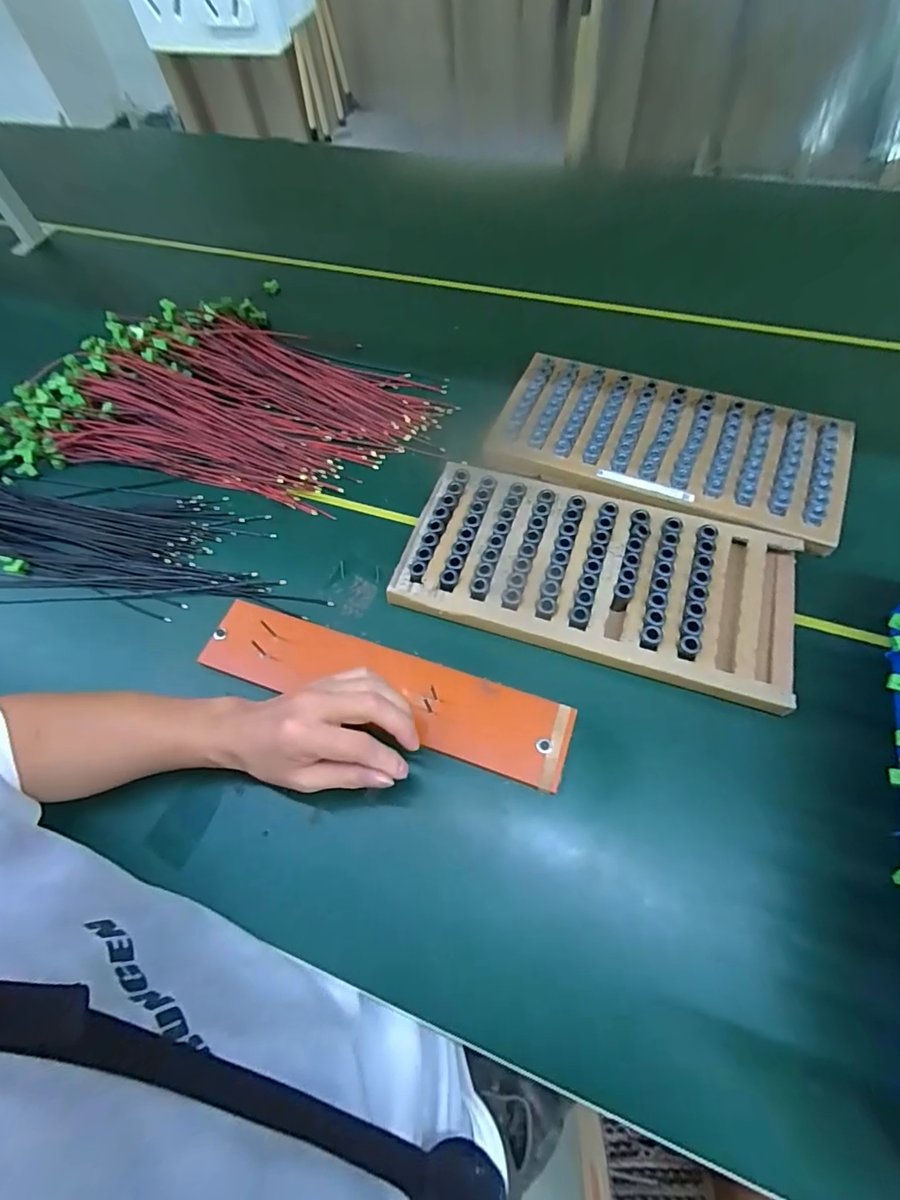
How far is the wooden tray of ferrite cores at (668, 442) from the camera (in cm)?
56.0
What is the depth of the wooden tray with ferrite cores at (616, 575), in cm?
48.7
